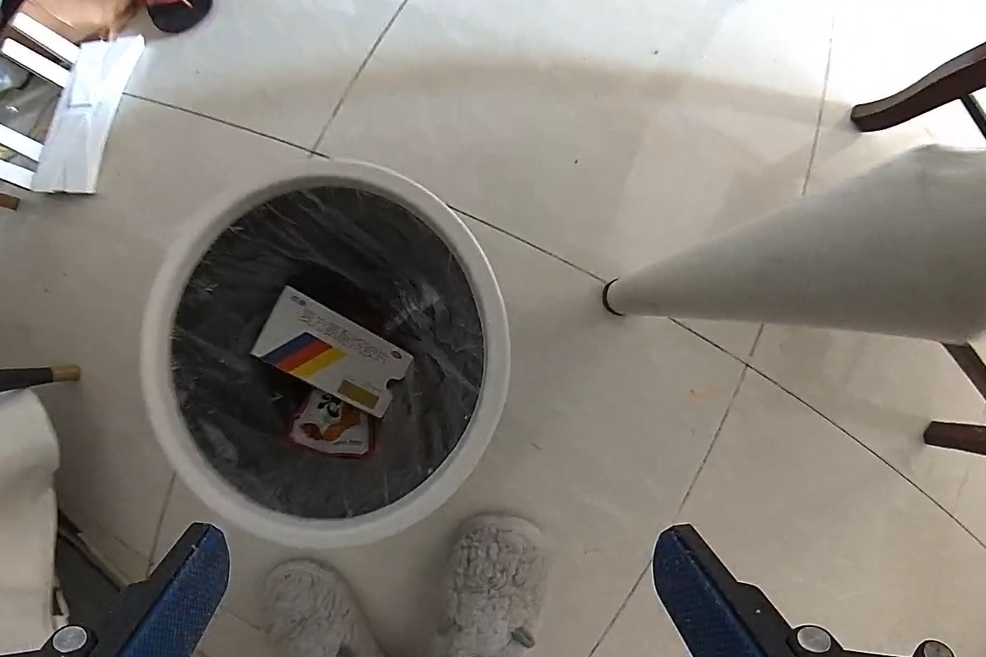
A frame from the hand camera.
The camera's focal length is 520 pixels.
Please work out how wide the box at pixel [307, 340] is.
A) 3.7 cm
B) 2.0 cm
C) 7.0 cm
C
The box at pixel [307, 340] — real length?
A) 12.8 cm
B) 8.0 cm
A
